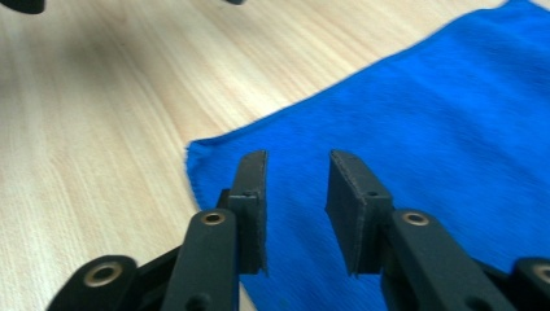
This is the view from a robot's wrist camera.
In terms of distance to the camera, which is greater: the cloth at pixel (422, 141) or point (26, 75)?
Looks like point (26, 75).

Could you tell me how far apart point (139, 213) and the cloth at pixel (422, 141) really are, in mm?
Roughly 155 millimeters.

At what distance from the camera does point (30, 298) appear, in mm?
About 120 millimeters.

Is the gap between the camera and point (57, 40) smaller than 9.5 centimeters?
No

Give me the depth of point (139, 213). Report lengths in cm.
Looks like 13.9 centimeters.

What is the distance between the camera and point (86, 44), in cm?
Somewhere near 20.4 centimeters.

